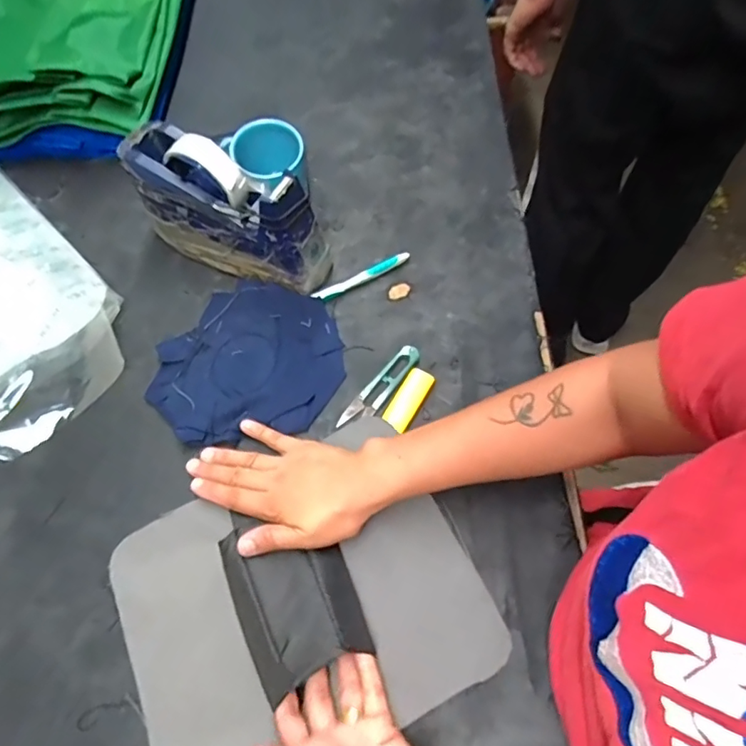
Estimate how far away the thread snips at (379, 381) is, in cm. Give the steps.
Opposite edges: (413, 346), (338, 428)
Real size ≈ 10.5 cm
Size in pixels = √((413 − 338)² + (428 − 346)²) = 111 px
Focal length ≈ 530 px
Distance from the camera = focal length × real size ÷ size in pixels = 530 × 10.5 ÷ 111 = 50.1 cm
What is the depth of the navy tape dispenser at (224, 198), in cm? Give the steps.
Opposite edges: (123, 167), (321, 232)
Real size ≈ 21.1 cm
Size in pixels = √((321 − 123)² + (232 − 167)²) = 208 px
Distance from the camera = focal length × real size ÷ size in pixels = 530 × 21.1 ÷ 208 = 53.8 cm
